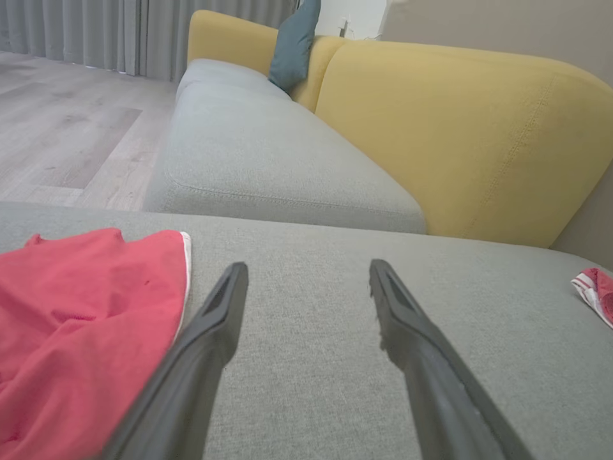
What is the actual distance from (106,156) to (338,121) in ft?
3.190

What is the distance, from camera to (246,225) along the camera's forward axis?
1.206 feet

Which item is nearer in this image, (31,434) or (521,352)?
(31,434)

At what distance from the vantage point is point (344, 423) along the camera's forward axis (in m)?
0.174

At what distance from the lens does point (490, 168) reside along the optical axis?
608 mm

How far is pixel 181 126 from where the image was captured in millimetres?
739

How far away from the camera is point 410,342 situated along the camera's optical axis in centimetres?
7.5

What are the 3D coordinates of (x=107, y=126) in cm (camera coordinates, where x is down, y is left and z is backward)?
(-53.9, 103.2, -161.7)

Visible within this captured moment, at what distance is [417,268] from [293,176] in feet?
1.047

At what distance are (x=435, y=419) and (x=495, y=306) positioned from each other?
30.9 centimetres

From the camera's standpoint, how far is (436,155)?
731 mm

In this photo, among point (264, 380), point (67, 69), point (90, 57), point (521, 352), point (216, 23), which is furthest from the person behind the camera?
point (90, 57)

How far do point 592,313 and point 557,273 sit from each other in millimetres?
104

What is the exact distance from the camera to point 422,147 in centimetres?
78.1

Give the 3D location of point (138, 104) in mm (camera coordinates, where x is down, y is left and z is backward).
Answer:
(-849, 1137, -2119)

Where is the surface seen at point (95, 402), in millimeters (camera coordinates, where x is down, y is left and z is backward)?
(78, 95, -134)

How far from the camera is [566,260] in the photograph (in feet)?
1.766

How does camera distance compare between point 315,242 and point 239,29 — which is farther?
point 239,29

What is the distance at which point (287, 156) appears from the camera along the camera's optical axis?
2.127 feet

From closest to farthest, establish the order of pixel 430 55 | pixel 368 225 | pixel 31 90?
pixel 368 225
pixel 430 55
pixel 31 90

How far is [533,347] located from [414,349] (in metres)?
0.277

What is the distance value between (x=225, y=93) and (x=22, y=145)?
0.846 meters

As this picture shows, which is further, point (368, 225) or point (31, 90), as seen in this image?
point (31, 90)
